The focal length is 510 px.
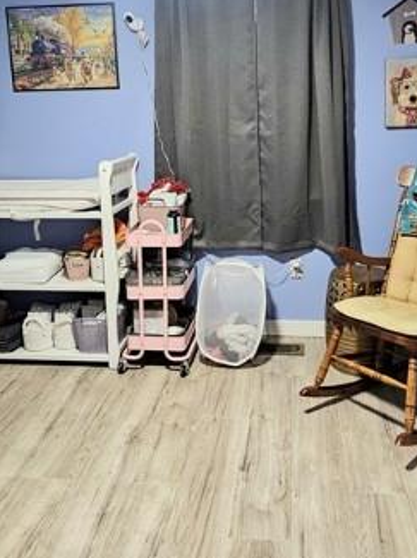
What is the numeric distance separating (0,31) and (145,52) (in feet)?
2.74

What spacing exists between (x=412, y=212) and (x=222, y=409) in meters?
1.28

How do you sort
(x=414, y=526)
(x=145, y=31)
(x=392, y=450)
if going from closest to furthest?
(x=414, y=526) → (x=392, y=450) → (x=145, y=31)

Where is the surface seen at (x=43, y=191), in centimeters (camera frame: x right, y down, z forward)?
(-84, -48, 268)

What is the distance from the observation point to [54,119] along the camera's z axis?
2.91 metres

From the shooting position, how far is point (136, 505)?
193 centimetres

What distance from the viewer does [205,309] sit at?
2.79 meters

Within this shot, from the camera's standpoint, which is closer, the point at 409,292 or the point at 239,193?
the point at 409,292

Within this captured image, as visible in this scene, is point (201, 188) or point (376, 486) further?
point (201, 188)

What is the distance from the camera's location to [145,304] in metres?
2.83

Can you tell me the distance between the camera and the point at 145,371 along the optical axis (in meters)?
2.81

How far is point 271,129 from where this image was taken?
2689mm

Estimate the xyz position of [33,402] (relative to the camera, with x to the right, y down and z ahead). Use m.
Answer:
(-0.79, 0.53, 2.58)

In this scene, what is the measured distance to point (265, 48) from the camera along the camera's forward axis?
8.38 ft

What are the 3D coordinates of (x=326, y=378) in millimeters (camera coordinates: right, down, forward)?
(597, 458, 2641)

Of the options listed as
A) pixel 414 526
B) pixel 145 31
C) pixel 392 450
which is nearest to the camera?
pixel 414 526

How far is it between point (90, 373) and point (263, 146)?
1.49 m

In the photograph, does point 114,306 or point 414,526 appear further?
point 114,306

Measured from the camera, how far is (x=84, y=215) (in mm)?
2560

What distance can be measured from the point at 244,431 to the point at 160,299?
0.81 m

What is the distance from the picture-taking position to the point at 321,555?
169 cm

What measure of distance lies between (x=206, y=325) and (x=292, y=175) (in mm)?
923

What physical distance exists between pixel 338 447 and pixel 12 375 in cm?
167
